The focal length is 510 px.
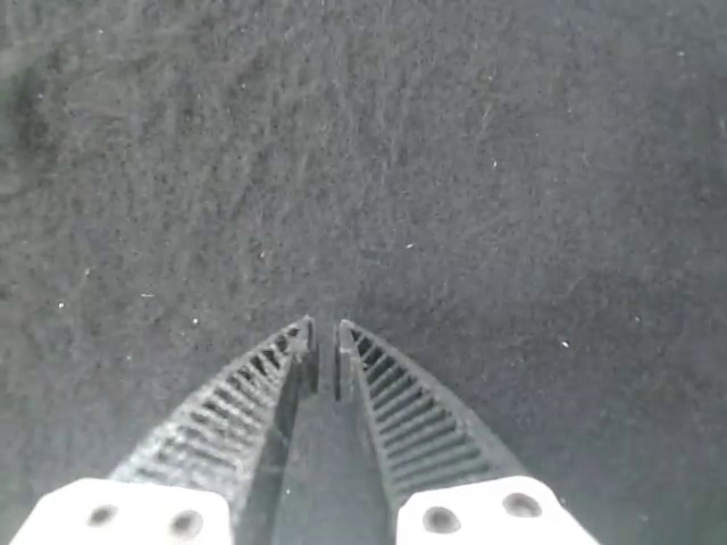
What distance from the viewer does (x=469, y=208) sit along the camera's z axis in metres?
0.131

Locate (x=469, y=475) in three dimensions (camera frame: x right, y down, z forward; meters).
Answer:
(0.018, 0.034, 0.084)

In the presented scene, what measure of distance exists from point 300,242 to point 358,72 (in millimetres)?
48

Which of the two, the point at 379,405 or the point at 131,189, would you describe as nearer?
the point at 379,405

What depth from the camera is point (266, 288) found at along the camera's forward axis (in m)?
0.135

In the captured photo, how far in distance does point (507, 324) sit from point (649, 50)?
0.079 meters

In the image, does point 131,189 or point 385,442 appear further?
point 131,189

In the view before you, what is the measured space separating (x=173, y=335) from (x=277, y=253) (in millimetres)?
35

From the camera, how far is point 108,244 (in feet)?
0.458

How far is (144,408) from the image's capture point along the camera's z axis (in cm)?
13.6

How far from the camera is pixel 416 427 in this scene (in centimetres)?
9.3

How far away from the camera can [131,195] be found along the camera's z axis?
0.460 feet

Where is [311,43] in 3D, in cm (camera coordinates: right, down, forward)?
(-1.2, -5.9, 13.9)

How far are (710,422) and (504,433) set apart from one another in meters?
0.049

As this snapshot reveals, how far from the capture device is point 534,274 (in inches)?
5.09

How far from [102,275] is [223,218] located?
36 mm

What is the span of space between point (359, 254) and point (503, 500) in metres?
0.071

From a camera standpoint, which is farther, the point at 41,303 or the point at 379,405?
the point at 41,303

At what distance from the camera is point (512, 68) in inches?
5.27

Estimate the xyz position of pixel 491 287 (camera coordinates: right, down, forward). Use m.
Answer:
(0.034, 0.006, 0.130)

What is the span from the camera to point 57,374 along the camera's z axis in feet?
0.454
